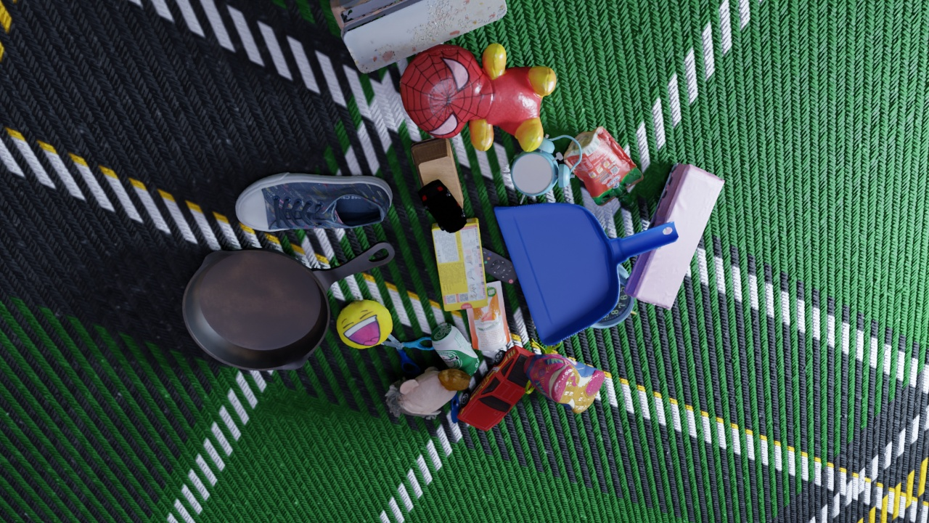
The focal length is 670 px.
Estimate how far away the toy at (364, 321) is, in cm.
112.6
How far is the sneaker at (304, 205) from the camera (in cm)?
99.4
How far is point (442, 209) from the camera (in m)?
0.958
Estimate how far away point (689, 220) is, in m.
1.068
